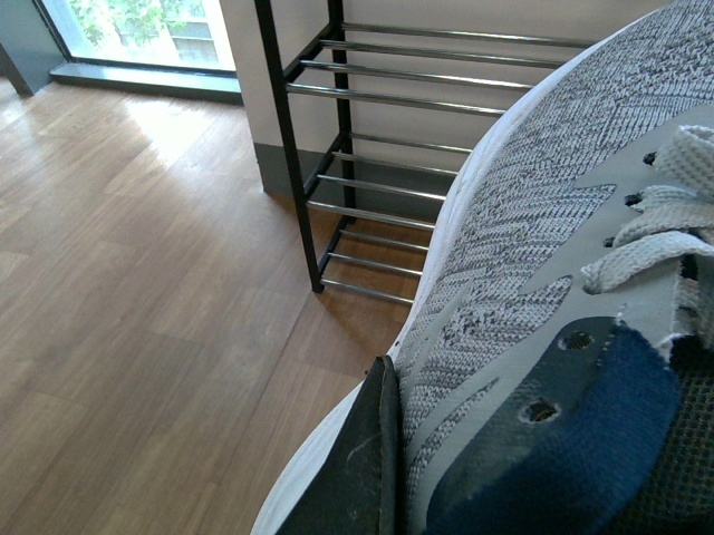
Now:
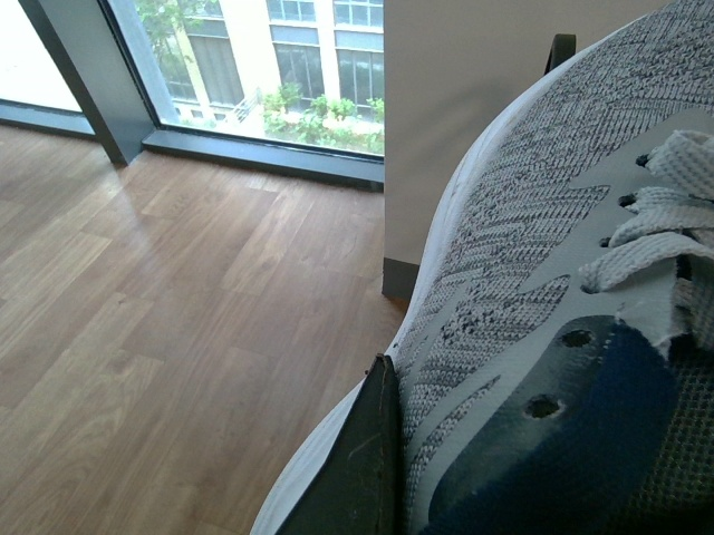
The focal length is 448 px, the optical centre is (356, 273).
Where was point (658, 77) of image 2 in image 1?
moved
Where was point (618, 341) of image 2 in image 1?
on the gripper
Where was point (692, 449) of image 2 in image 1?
on the gripper
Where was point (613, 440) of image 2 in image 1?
on the gripper
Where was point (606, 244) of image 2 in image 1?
on the gripper
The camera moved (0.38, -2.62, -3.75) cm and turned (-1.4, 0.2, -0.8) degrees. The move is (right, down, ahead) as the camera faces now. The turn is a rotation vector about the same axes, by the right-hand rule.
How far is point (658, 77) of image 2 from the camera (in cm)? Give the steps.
In image 1: it moved, so can't triangulate
Estimated depth ≈ 11.1 cm
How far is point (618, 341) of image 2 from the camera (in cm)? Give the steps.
In image 1: it moves with the camera, so can't triangulate
Estimated depth ≈ 6.2 cm
